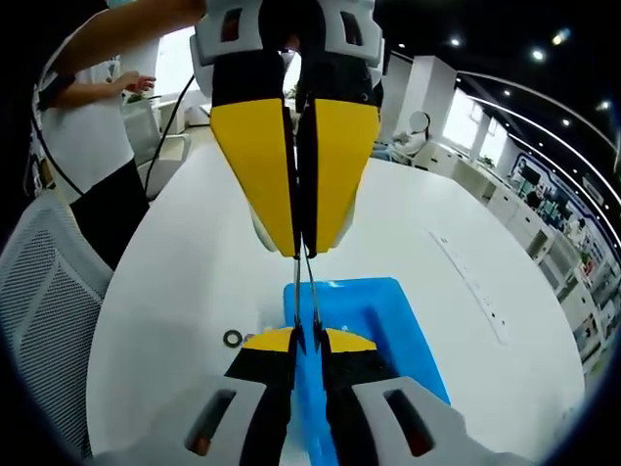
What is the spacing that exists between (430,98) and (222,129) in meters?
4.570

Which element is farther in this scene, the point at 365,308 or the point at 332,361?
the point at 365,308

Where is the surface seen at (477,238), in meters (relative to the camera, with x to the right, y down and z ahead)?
(0.468, 0.013, 0.442)

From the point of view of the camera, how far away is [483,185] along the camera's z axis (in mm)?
2201

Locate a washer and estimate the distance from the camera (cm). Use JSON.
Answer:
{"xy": [233, 338], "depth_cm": 17.7}

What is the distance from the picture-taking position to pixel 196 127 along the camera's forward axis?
3.615 meters

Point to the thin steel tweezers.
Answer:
(313, 283)

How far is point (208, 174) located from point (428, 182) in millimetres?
752

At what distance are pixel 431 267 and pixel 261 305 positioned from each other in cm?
28.4

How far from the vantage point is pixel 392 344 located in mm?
185

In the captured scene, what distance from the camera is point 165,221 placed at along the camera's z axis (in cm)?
28.4

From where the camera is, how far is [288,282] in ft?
0.810

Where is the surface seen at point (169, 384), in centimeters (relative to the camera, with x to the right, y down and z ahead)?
(-13.1, 13.9, 11.8)

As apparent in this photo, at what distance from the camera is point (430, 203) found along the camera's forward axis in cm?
53.7

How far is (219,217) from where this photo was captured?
1.043 feet

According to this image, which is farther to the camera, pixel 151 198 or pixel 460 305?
pixel 151 198

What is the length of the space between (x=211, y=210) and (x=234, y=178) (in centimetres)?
13.4

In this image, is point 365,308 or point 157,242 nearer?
point 365,308

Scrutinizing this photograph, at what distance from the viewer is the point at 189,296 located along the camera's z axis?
201 mm
